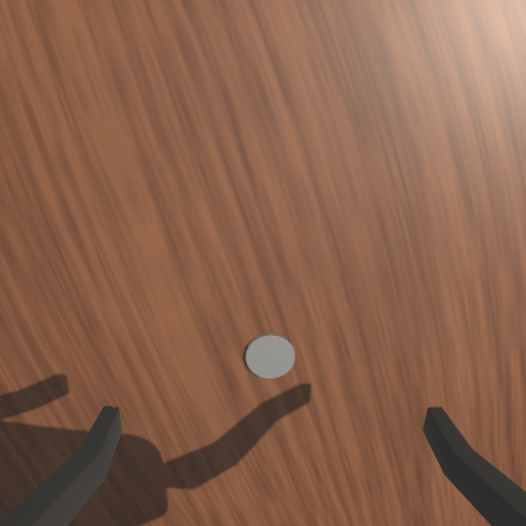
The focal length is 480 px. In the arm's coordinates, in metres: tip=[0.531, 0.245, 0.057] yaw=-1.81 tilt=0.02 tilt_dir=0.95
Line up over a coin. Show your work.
Coin: at (271, 355)
Where the gripper would land: (271, 348)
Error right in the image ≈ 0.000 m
Error up in the image ≈ -0.003 m
Image right, in the arm's axes = (cos(yaw), sin(yaw)) = (cos(-1.81), sin(-1.81)) = (-0.237, -0.972)
Image up, in the arm's axes = (-sin(yaw), cos(yaw)) = (0.972, -0.237)
Move = error right * image right + error up * image up = 0.000 * (-0.237, -0.972) + (-0.003) * (0.972, -0.237) = (-0.003, 0.001) m
Target = tip + move = (0.531, 0.245) + (-0.003, 0.001) = (0.528, 0.246) m
Length of the move = sqrt((-0.003)^2 + 0.001^2) = 0.003 m
Lined up to begin with (within 0.02 m)? 0.003 < 0.02, so yes
